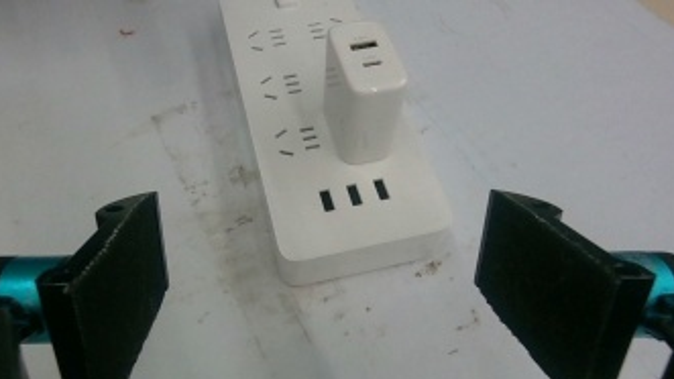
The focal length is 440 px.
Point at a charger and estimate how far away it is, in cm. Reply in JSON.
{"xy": [365, 96], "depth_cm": 18.7}
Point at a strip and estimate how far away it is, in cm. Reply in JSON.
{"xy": [334, 153], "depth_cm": 22.8}
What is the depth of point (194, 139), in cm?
27.5
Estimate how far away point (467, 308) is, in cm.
21.7
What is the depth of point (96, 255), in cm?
8.2
